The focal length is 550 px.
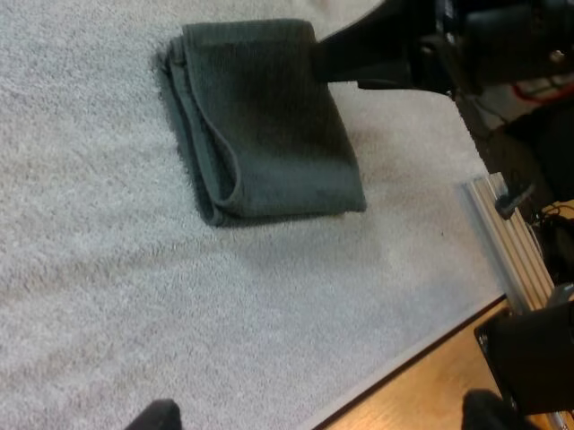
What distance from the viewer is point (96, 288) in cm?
28.6

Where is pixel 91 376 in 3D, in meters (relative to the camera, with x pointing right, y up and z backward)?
(-0.104, -0.076, -0.273)

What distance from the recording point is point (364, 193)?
1.495ft

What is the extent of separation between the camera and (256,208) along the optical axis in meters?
0.365

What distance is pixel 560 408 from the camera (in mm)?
505

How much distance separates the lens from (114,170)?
311 mm

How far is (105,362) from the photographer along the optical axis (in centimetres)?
27.9

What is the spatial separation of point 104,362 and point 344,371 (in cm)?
17.4

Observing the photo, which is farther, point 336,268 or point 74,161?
point 336,268

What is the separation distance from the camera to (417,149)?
1.750ft

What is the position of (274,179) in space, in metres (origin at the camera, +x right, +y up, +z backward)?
(-0.018, 0.031, -0.383)

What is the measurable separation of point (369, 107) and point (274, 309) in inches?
8.88

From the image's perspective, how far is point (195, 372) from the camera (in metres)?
0.310

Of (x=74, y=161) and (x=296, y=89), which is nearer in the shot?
(x=74, y=161)

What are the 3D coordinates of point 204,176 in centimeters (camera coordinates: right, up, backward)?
(-6.1, 3.1, -34.8)

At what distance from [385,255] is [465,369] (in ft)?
0.436

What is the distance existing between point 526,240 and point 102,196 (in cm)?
51.5

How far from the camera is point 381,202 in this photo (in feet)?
1.538

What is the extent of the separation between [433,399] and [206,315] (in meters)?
0.221

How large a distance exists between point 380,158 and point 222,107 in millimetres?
170
